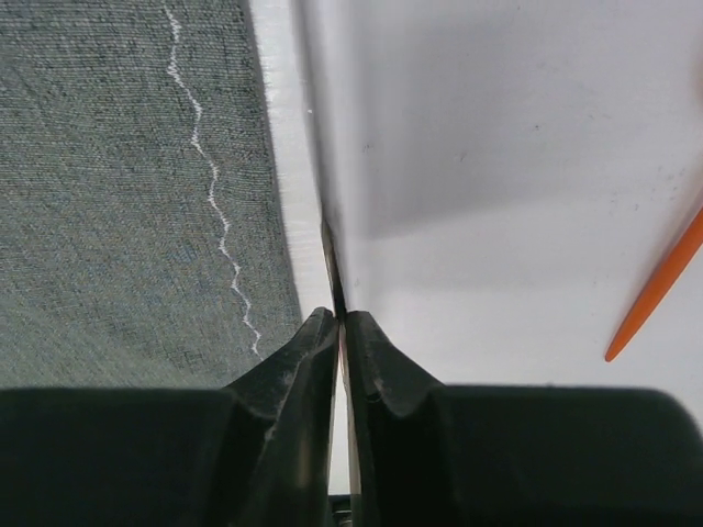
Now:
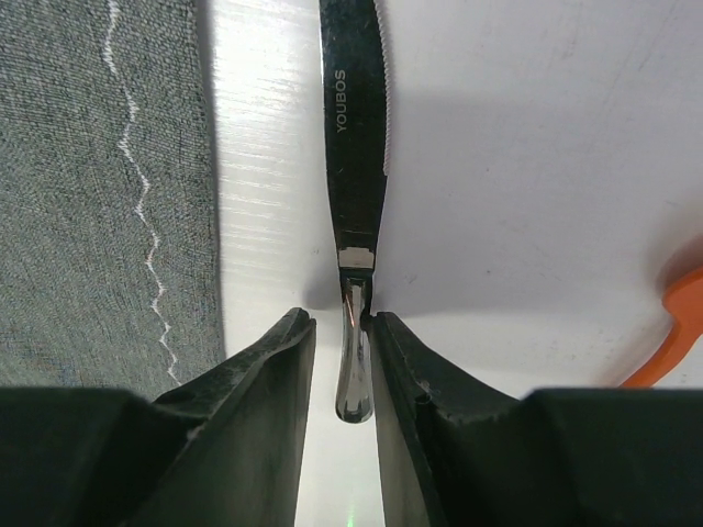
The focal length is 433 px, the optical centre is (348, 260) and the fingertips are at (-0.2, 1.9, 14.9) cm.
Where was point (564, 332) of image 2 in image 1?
[622, 179]
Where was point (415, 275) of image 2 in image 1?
[464, 151]
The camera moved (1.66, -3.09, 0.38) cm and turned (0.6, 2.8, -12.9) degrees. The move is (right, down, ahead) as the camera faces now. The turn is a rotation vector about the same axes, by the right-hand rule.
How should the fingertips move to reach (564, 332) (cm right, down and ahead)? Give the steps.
In image 1: (622, 179)
Lens distortion: small
With the camera's turn undone = (622, 179) rotated by (-0.6, -2.8, 12.9) degrees = (603, 245)
Shift in y = 245 - 332 = -87 px
Pixels from centre = 245 - 260 = -15 px
Depth = (focal length * move down - pixels from centre * move ahead) / shift = (433 * (-3.09) - (-15) * 0.38) / (-87) = (-1337.97 - (-5.7)) / (-87) = -1332.27 / (-87) = 15.3 cm
Right of the camera = (x - centre x) * depth / focal length = (564 - 348) * 15.3 / 433 = 7.6 cm
Down from the camera = (y - centre y) * depth / focal length = (332 - 260) * 15.3 / 433 = 2.5 cm
From the fingertips = (right, down, depth) - fingertips = (7.6, 2.5, 15.3) - (-0.2, 1.9, 14.9) = (7.8, 0.6, 0.4) cm
Between the fingers? no
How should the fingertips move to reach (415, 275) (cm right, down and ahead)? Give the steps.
In image 1: (464, 151)
Lens distortion: small
With the camera's turn undone = (464, 151) rotated by (-0.6, -2.8, 12.9) degrees = (462, 183)
Shift in y = 183 - 275 = -92 px
Pixels from centre = 183 - 260 = -77 px
Depth = (focal length * move down - pixels from centre * move ahead) / shift = (433 * (-3.09) - (-77) * 0.38) / (-92) = (-1337.97 - (-29.26)) / (-92) = -1308.71 / (-92) = 14.2 cm
Right of the camera = (x - centre x) * depth / focal length = (415 - 348) * 14.2 / 433 = 2.2 cm
Down from the camera = (y - centre y) * depth / focal length = (275 - 260) * 14.2 / 433 = 0.5 cm
From the fingertips = (right, down, depth) - fingertips = (2.2, 0.5, 14.2) - (-0.2, 1.9, 14.9) = (2.4, -1.4, -0.7) cm
Between the fingers? maybe
